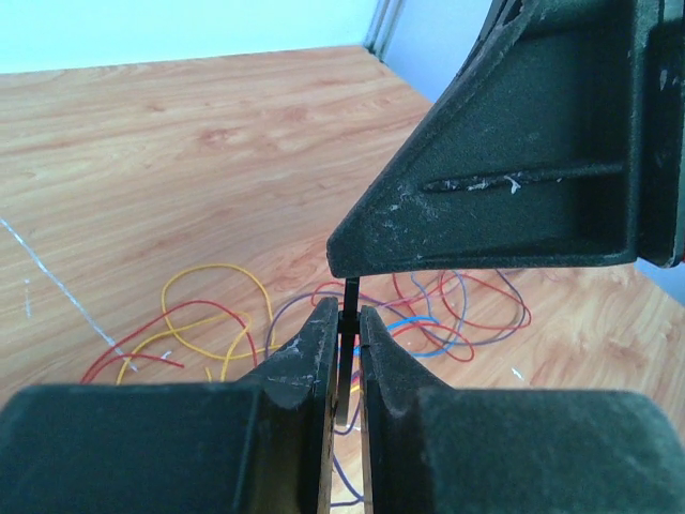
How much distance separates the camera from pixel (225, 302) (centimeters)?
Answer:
32.3 cm.
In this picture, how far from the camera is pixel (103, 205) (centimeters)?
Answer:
34.5 cm.
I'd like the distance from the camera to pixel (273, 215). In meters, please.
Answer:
0.398 m.
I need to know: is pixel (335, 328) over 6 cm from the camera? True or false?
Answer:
True.
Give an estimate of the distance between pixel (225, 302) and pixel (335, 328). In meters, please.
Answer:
0.226 m.
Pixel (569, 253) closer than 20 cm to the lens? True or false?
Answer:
True.
